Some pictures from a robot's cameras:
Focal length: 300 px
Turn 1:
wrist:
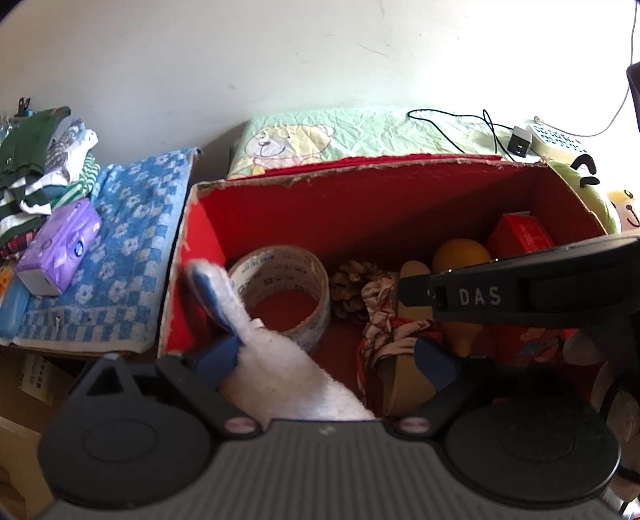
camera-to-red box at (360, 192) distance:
0.21 m.
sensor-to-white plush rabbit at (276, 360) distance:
0.13 m.
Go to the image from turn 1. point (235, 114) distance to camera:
0.54 m.
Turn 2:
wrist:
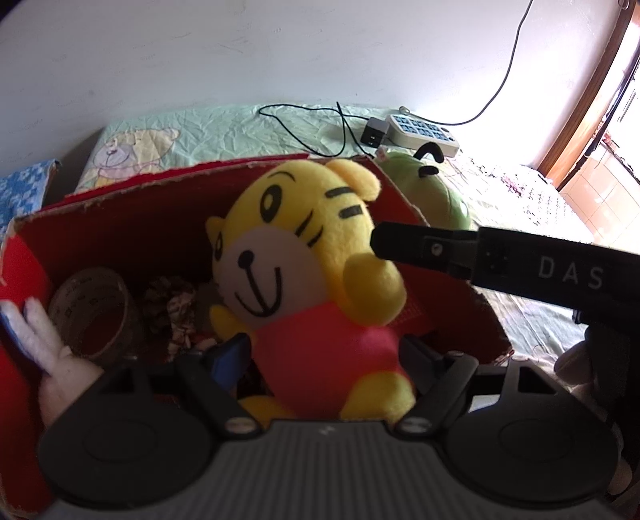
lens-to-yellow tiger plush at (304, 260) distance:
0.15 m.
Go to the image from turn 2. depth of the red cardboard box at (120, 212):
0.16 m.
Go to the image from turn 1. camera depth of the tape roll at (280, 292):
0.27 m.
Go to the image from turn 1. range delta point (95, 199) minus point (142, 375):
0.36 m.
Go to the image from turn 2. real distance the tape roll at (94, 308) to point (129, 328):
0.08 m.
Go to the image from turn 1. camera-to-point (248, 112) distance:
0.54 m.
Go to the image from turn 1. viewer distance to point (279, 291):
0.27 m.
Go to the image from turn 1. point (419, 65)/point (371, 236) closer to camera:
Point (371, 236).
